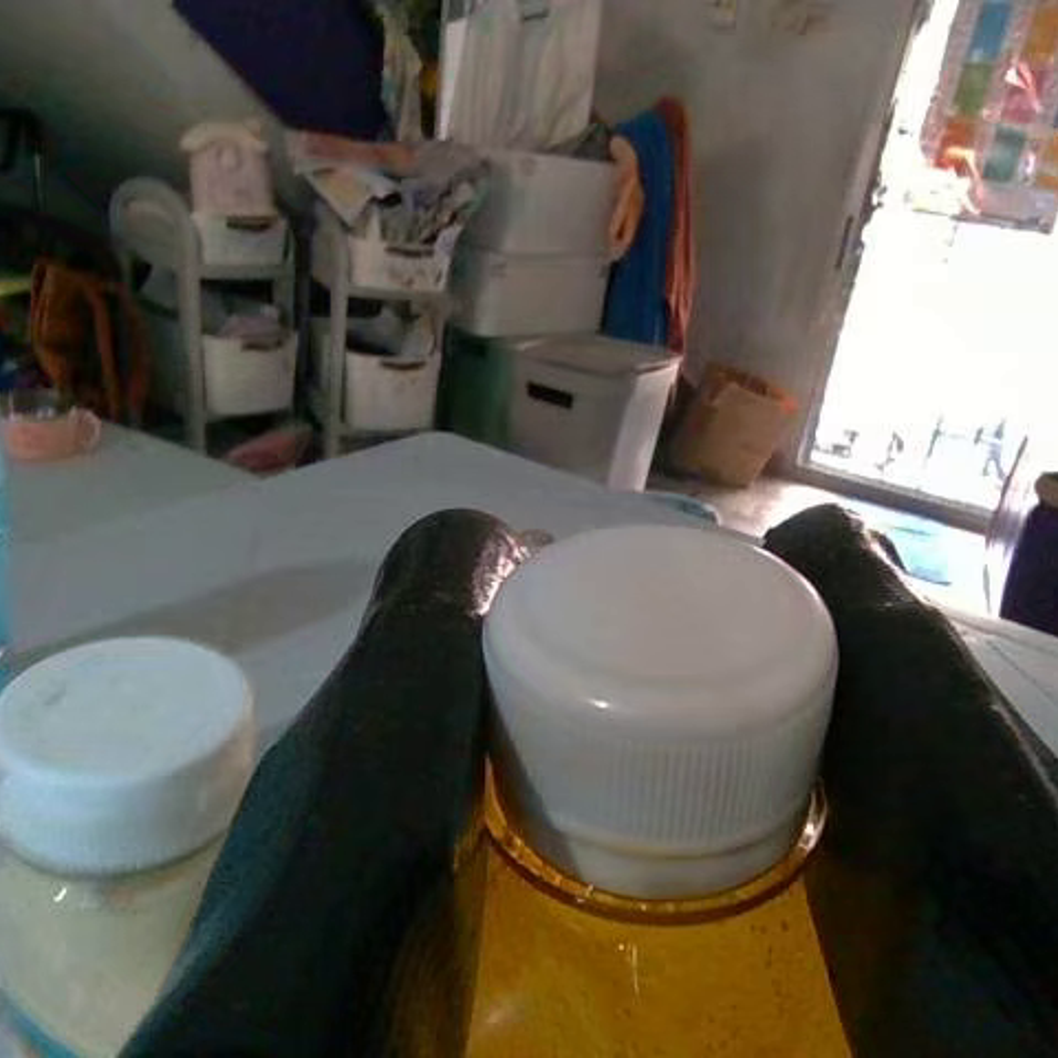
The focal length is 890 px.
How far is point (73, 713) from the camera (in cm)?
13.7
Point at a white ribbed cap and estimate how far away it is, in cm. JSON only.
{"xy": [660, 660], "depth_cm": 6.4}
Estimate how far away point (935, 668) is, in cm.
6.6
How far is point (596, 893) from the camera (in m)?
0.067
